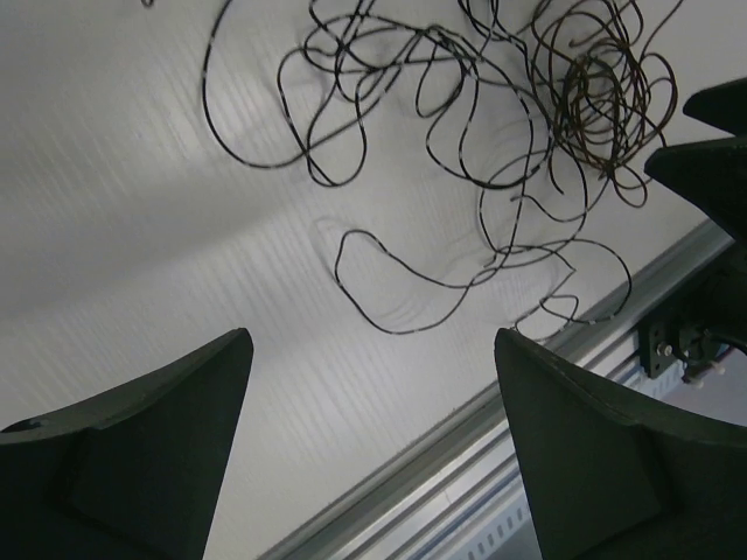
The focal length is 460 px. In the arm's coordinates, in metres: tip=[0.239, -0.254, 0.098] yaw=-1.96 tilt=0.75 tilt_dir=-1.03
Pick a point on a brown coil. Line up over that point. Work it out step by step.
Brown coil: at (601, 93)
Spot straight below the gripper: (283, 273)
Gap right in the picture ~ 0.214 m
Gap up in the picture ~ 0.091 m
Picture right, in the arm's axes = (cos(yaw), sin(yaw)) = (cos(-1.96), sin(-1.96)) = (-0.379, -0.925)
Picture up, in the arm's axes = (-sin(yaw), cos(yaw)) = (0.925, -0.379)
Move = gap right * picture right + gap up * picture up = 0.214 * (-0.379, -0.925) + 0.091 * (0.925, -0.379) = (0.003, -0.232) m
New position = tip + move = (0.239, -0.254) + (0.003, -0.232) = (0.242, -0.486) m
Distance to move = sqrt(0.003**2 + (-0.232)**2) = 0.232 m
Lined up already (within 0.02 m)? 0.232 >= 0.02, so no
